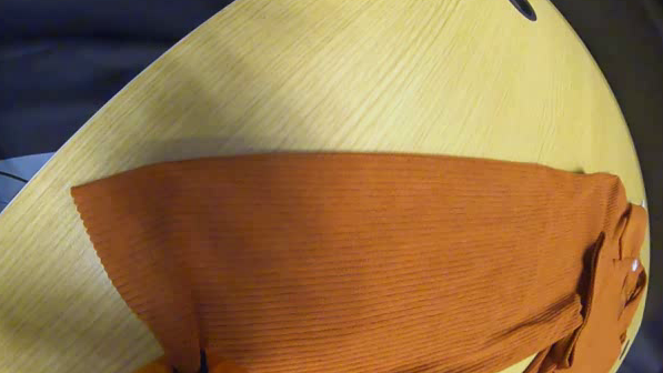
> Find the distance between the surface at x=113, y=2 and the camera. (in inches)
16.8 in
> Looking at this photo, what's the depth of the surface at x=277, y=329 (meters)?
0.131 m
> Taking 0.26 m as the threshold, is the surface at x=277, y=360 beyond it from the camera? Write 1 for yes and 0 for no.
0
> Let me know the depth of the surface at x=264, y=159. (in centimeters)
13.8 cm
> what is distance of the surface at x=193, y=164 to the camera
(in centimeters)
12.6 cm
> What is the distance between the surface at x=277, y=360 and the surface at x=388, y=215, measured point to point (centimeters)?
8.5 cm
